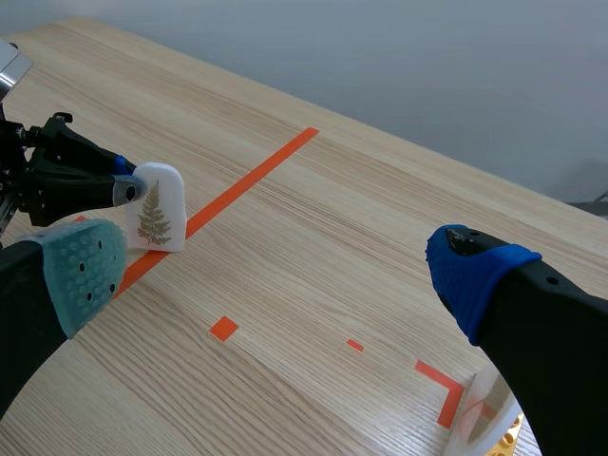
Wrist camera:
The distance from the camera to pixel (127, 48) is 0.714 metres.
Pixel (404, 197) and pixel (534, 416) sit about 0.411 metres from each other.
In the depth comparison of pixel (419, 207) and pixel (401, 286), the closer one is pixel (401, 286).
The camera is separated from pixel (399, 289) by 0.381 metres.
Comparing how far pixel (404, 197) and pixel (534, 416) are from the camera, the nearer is pixel (534, 416).
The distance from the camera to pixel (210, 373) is 0.312 metres.
